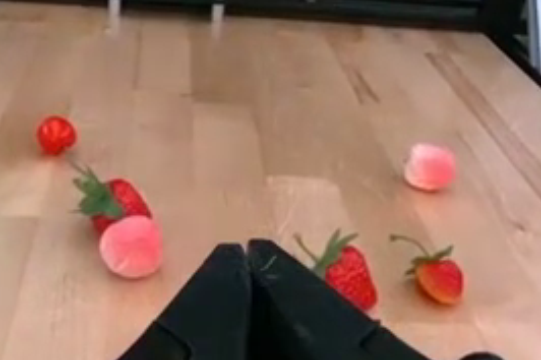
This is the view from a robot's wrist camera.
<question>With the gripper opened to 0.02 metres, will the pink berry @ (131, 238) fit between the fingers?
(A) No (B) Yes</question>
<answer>A</answer>
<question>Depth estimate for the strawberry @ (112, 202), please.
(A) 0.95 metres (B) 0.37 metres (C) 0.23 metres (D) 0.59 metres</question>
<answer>B</answer>
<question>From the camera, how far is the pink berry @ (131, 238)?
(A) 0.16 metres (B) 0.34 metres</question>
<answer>B</answer>
